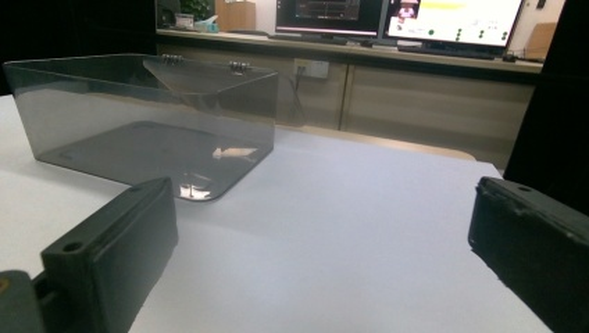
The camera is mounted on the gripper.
The z-distance from the camera to the spot at pixel (448,93) is 1.38 m.
From the lens, the spot at pixel (324,46) is about 1.44 m away.
The image puts the spot at pixel (518,215) at a depth of 0.07 m.
Depth-wise, of the spot at pixel (413,42) and the spot at pixel (488,215), the nearer is the spot at pixel (488,215).
